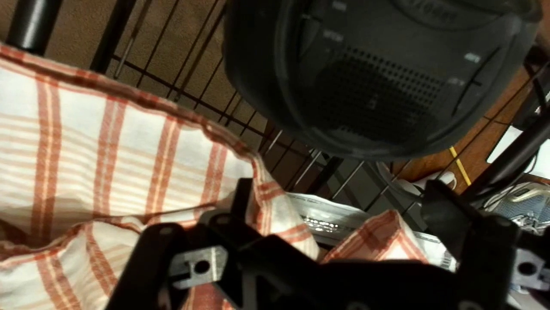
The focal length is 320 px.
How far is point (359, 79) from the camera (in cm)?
12.6
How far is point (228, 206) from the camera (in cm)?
18.5
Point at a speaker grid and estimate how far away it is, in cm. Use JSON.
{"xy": [378, 86], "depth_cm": 12.8}
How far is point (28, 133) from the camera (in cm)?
15.3
